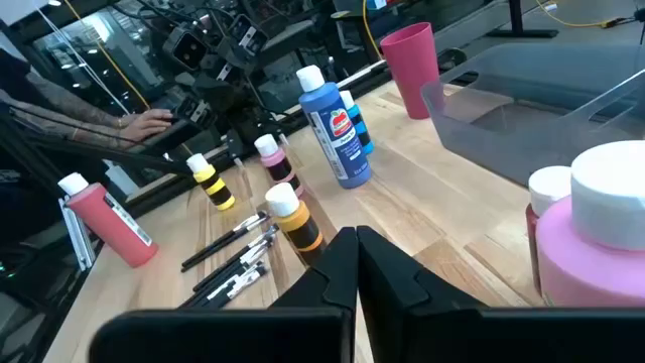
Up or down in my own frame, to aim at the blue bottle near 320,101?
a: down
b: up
b
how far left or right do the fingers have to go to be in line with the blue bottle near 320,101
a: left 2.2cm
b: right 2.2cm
a
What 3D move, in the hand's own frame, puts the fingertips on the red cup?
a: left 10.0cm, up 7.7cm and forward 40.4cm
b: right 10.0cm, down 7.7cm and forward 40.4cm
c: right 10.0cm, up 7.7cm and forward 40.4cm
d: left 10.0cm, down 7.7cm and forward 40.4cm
c
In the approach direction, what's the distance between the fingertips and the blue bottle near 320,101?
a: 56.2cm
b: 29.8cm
b
